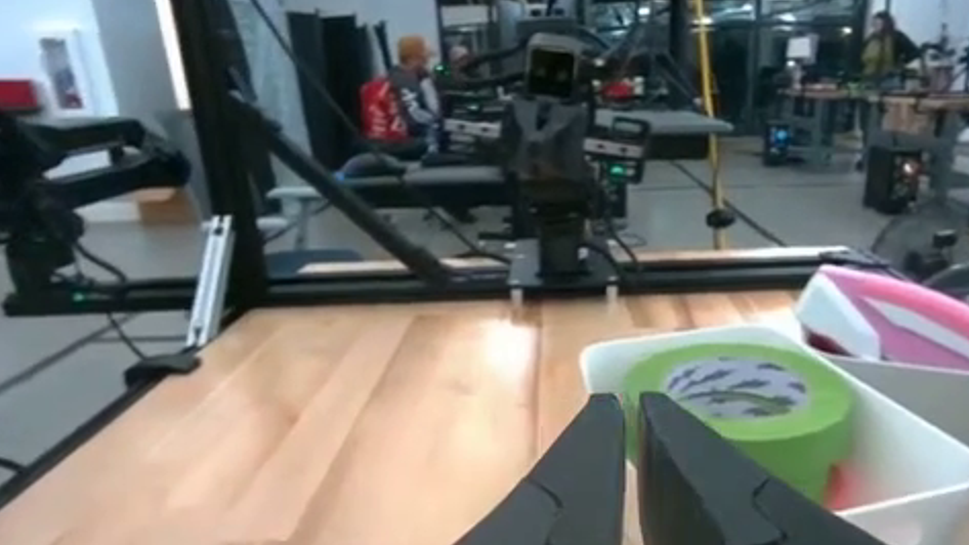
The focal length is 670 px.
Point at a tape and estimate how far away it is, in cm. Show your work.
Location: (763, 394)
Opposite edges: (624, 384), (850, 435)
Apparent size = sqrt((850 - 624)^2 + (435 - 384)^2) = 232 px
True size ≈ 12.0 cm
Depth = focal length * true size / apparent size = 670 * 12.0 / 232 = 34.7 cm
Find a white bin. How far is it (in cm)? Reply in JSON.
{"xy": [916, 470], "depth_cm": 31.2}
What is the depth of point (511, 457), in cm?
44.7
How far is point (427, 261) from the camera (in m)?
0.749
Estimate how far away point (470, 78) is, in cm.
60.2
